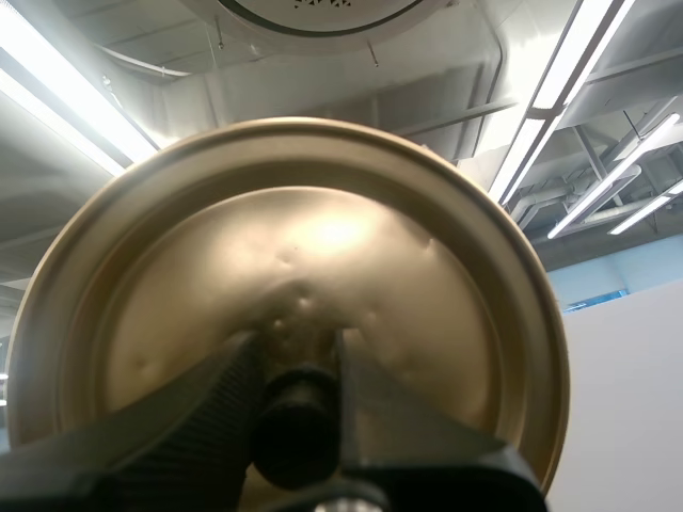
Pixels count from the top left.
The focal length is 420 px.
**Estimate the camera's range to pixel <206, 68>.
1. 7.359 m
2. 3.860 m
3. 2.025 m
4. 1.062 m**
3

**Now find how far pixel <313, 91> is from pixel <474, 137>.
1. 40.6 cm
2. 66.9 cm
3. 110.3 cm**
3

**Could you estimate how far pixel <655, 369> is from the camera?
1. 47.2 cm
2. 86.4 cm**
1

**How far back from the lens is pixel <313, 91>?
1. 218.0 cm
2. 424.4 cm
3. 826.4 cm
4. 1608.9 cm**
1

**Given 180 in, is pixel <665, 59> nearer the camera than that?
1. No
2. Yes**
2

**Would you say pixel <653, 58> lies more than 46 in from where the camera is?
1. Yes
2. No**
1

